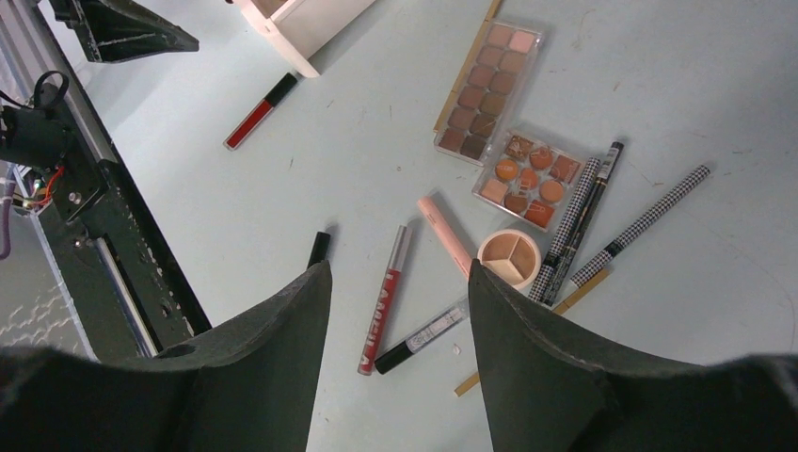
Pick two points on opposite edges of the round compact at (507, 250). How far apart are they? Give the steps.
Physical size: about 4.6 cm
Opposite edges: (489, 236), (536, 274)
Size in the image = sqrt((536 - 489)^2 + (274 - 236)^2) = 60 px
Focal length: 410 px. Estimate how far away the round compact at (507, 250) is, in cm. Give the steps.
Distance = focal length * physical size / size in the image = 410 * 4.6 / 60 = 31.4 cm
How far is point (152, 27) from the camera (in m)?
0.335
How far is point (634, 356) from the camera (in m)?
0.069
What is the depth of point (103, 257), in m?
0.466
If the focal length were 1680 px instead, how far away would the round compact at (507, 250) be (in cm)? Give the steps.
Distance = focal length * physical size / size in the image = 1680 * 4.6 / 60 = 128.8 cm
